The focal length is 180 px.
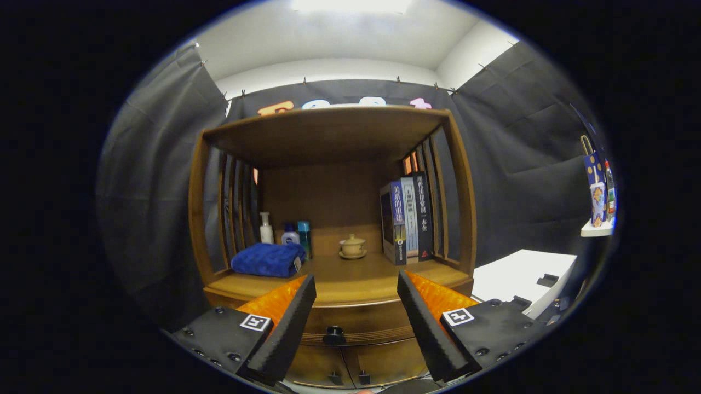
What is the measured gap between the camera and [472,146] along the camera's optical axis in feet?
3.722

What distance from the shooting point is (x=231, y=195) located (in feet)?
1.571

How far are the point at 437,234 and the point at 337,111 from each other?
17.23 inches

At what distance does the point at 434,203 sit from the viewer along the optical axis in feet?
1.563

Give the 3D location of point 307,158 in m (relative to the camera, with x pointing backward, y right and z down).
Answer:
(-0.625, -0.176, -0.191)

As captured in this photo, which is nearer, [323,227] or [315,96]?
[323,227]

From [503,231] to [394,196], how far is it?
43.19 inches

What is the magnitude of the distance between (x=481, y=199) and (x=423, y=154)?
0.882 m

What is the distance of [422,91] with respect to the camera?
1.197m

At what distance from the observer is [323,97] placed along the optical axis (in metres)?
1.126

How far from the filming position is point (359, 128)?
409 millimetres

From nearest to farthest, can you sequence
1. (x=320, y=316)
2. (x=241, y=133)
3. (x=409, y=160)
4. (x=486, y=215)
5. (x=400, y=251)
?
(x=320, y=316) < (x=241, y=133) < (x=400, y=251) < (x=409, y=160) < (x=486, y=215)

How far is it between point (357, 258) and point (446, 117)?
0.573 metres

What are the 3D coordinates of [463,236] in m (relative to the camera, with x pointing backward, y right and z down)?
(-0.325, 0.227, 0.079)

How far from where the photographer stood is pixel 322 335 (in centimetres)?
25.2

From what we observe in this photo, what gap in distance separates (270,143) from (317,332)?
544 mm

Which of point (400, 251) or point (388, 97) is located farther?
point (388, 97)

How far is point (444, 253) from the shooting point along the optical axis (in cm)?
40.8

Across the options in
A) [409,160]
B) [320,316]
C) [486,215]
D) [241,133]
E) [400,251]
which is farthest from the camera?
[486,215]

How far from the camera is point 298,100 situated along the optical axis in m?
1.108

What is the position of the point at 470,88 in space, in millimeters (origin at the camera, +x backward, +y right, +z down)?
(-1038, 1058, -1219)

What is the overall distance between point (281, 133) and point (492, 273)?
37.31 inches

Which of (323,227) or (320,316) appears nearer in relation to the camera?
(320,316)
